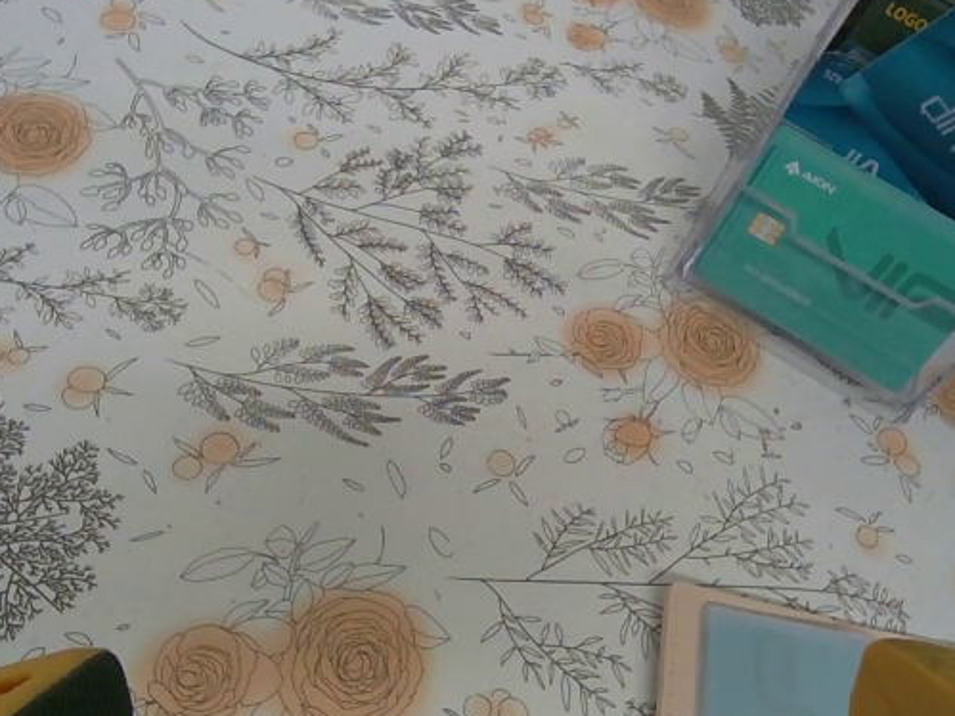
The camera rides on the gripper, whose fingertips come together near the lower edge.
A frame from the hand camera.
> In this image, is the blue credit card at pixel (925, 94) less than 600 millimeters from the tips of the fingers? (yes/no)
Yes.
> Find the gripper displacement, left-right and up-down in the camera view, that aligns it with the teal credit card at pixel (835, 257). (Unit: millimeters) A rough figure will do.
Right: 126 millimeters; up: 4 millimeters.
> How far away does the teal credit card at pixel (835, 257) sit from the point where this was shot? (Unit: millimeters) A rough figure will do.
About 268 millimeters.
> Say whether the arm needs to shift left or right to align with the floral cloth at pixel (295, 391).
Left.
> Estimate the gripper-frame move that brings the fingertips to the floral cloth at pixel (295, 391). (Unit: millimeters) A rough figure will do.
Left: 62 millimeters; down: 31 millimeters; forward: 156 millimeters.
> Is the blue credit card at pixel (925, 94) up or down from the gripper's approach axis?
Up.
